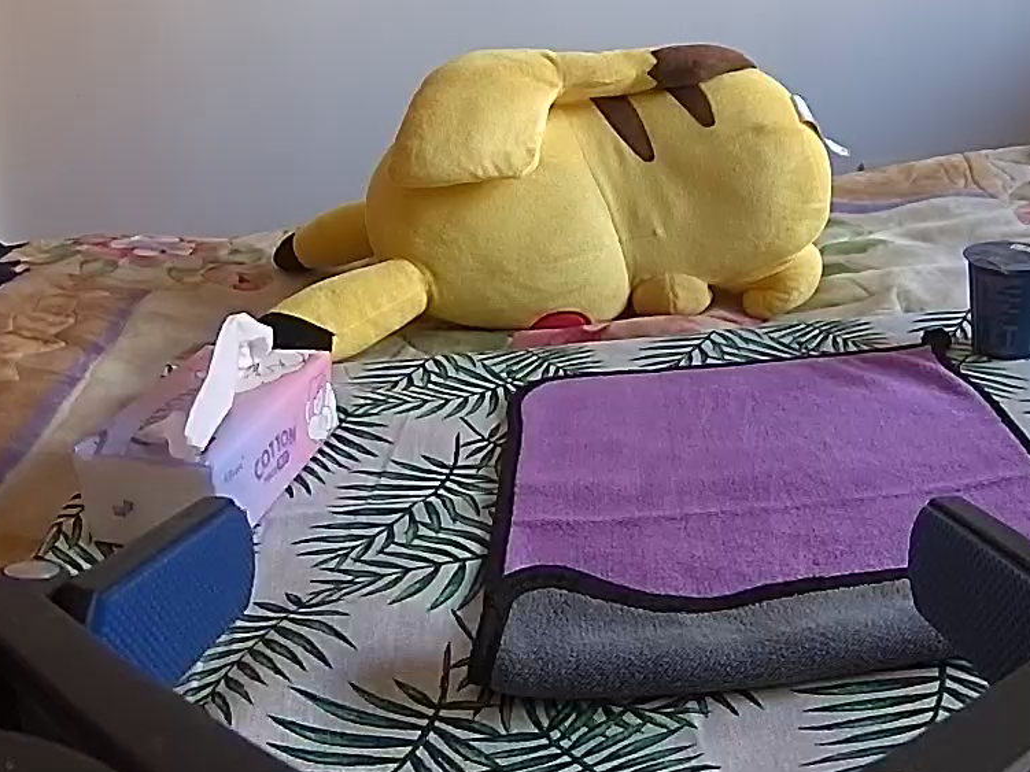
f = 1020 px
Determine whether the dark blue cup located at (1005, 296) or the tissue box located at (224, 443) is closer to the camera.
The tissue box.

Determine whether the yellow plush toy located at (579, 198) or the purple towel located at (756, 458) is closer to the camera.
The purple towel.

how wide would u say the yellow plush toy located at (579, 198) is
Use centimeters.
21.4 cm.

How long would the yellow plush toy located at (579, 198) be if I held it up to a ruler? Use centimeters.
37.6 cm.

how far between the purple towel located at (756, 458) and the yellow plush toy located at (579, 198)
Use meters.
0.320 m.

